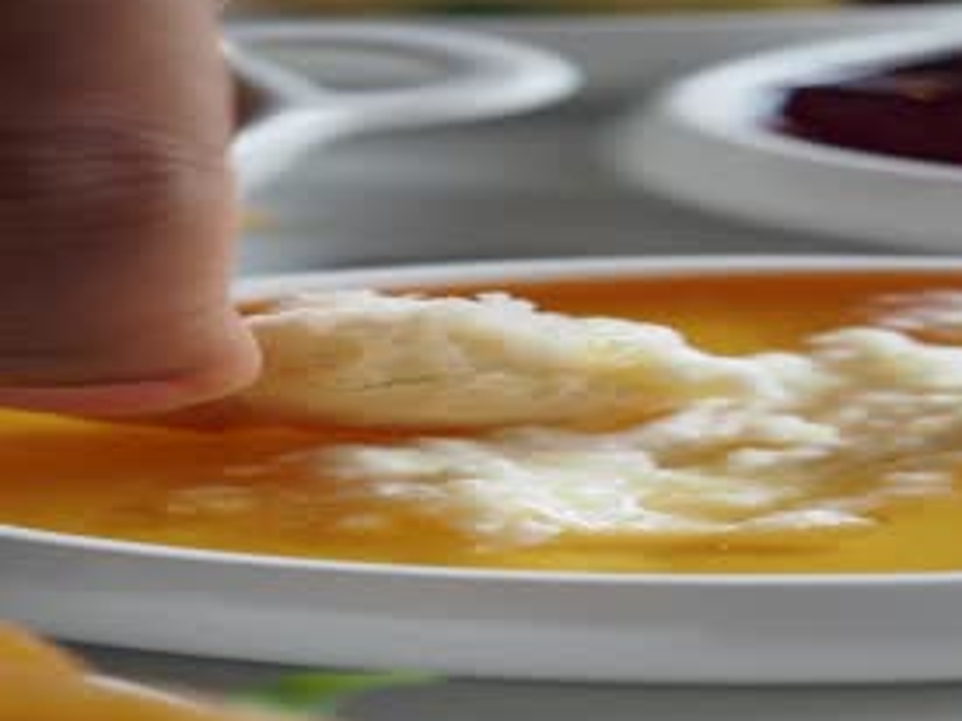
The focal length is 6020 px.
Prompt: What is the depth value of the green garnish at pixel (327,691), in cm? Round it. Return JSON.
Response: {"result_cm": 37}

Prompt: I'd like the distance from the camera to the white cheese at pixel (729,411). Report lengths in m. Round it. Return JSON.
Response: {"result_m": 0.47}

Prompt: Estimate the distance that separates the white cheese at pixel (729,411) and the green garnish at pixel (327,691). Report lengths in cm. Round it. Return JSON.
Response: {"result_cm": 10}

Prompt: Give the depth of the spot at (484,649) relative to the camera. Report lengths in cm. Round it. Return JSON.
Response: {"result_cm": 41}

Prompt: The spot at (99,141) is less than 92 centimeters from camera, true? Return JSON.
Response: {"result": true}

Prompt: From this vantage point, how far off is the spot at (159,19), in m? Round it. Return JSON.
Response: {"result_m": 0.42}

